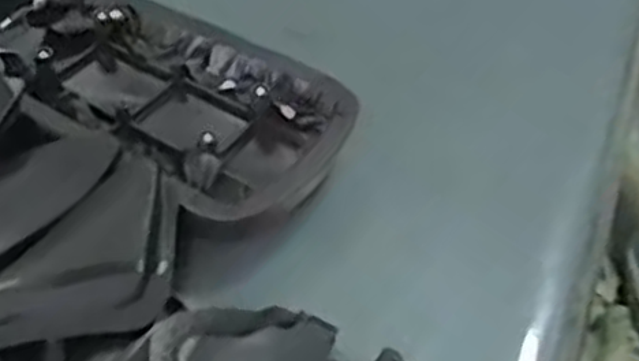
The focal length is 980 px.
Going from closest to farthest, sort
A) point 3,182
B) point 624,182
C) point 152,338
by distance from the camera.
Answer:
point 152,338 < point 3,182 < point 624,182

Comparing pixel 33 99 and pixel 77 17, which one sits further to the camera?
pixel 77 17

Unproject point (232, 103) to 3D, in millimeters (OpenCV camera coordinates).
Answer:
(-57, -51, 639)

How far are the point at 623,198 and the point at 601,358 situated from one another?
0.845 ft

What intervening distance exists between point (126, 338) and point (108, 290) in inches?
1.07

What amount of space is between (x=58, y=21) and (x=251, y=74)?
0.466 feet

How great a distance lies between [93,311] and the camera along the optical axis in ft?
1.673

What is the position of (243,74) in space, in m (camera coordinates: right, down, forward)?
(-0.051, -0.072, 0.657)

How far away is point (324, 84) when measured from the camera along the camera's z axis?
2.115ft

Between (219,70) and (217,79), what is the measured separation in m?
0.012

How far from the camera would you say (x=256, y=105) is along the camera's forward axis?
24.63 inches

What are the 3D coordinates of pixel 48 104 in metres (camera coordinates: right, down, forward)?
(-0.171, -0.048, 0.609)

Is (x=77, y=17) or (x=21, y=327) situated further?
(x=77, y=17)

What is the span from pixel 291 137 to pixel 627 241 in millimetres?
1067

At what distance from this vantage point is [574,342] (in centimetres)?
156.0

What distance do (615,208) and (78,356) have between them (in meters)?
1.189

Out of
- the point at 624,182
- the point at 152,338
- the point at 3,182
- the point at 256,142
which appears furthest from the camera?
the point at 624,182

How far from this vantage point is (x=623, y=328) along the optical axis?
5.123 ft

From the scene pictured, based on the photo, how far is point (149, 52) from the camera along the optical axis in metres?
0.683

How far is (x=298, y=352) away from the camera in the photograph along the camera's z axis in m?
0.528

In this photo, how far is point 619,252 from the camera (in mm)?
1571

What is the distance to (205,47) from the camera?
0.669 metres

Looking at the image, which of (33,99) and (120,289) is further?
(33,99)
